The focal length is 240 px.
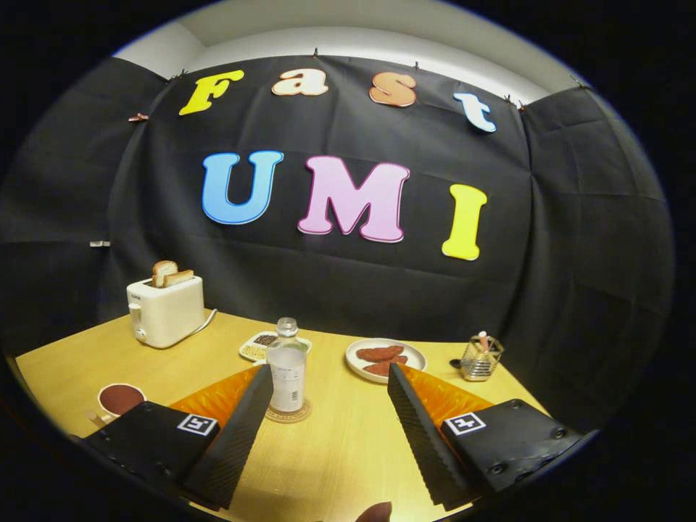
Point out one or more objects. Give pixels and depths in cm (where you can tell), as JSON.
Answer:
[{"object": "wooden tabletop", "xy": [329, 464]}, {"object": "glass holder", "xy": [480, 357]}, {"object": "small tray", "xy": [259, 346], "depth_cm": 48.5}, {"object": "round coaster", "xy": [288, 417], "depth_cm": 27.8}]

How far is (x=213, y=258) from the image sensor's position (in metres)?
0.772

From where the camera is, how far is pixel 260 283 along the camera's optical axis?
78.1 cm

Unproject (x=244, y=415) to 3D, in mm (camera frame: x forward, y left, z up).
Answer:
(75, 44, -76)

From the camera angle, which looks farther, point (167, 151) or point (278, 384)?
point (167, 151)

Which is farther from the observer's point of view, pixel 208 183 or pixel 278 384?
pixel 208 183

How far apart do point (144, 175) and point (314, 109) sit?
2.779ft

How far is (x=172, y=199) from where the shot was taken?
2.457 ft

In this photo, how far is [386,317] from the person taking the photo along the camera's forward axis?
79.3cm

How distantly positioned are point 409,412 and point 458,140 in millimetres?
1000

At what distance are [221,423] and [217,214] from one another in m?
0.860

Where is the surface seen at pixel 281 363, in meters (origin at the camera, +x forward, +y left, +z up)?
(0.272, 0.085, -0.152)

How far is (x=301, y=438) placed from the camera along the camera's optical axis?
0.238 metres

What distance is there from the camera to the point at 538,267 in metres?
0.711

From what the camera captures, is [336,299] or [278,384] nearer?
[278,384]

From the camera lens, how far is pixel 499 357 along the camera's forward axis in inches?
16.82

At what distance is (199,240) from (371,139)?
0.763 meters

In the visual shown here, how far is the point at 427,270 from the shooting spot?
2.564 ft
